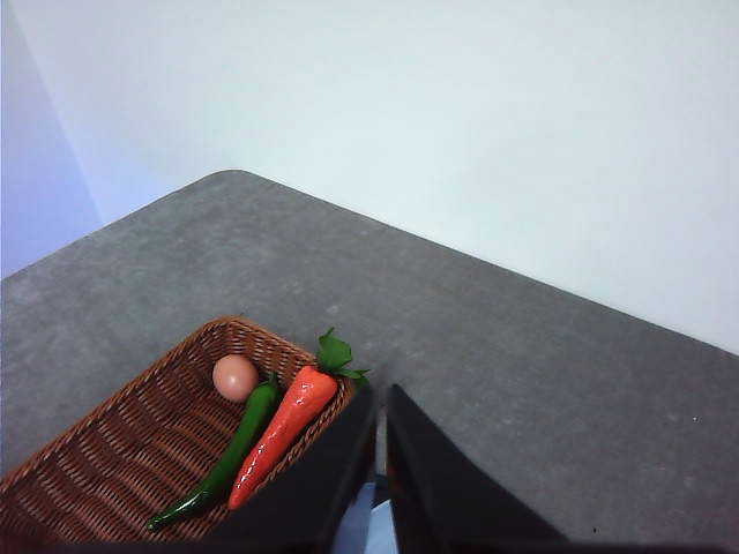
Which is further off, pixel (44, 29) or pixel (624, 360)? Reply in plain English. Out of pixel (44, 29) and pixel (624, 360), the one further from the camera is pixel (44, 29).
Is pixel (233, 142) further back in the scene than pixel (458, 270)? (Y/N) Y
Pixel (263, 62) farther than pixel (192, 481) by, in inches? Reply in plain English. The difference in camera distance, pixel (263, 62) minus pixel (192, 481), is 12.4 inches.
I want to know how far pixel (627, 429) is from the camera. (in inches) Reply in plain English. From the lens, pixel (627, 429) is about 20.7 inches away.
Pixel (627, 429) is how far from pixel (44, 29), in inches? Reply in plain English. As the crow flies, pixel (44, 29) to pixel (627, 429) is 52.6 inches.
